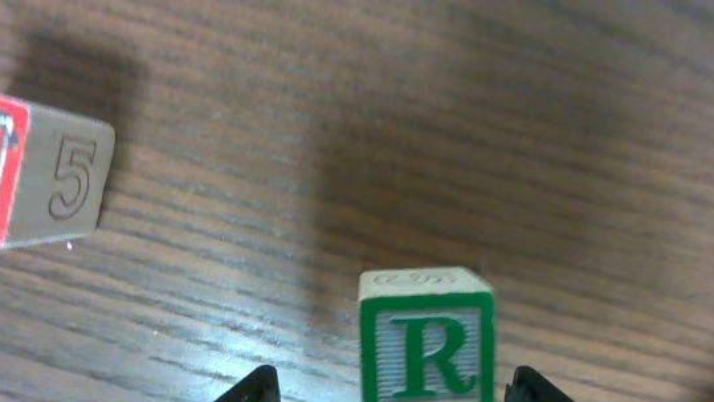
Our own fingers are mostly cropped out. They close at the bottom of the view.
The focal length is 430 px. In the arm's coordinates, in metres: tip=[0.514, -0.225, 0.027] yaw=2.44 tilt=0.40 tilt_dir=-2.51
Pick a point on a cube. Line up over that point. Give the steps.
Cube: at (424, 305)
Spot straight below the gripper: (387, 391)
Gap right in the image ~ 0.007 m
Gap up in the image ~ 0.021 m
Image right, in the arm's axes = (cos(yaw), sin(yaw)) = (cos(2.44), sin(2.44)) = (-0.764, 0.645)
Image up, in the arm's axes = (-sin(yaw), cos(yaw)) = (-0.645, -0.764)
Move = gap right * image right + gap up * image up = 0.007 * (-0.764, 0.645) + 0.021 * (-0.645, -0.764) = (-0.019, -0.012) m
New position = tip + move = (0.514, -0.225) + (-0.019, -0.012) = (0.495, -0.237) m
Length of the move = sqrt((-0.019)**2 + (-0.012)**2) = 0.022 m
Lined up before the move (within 0.02 m)? 0.022 >= 0.02, so no
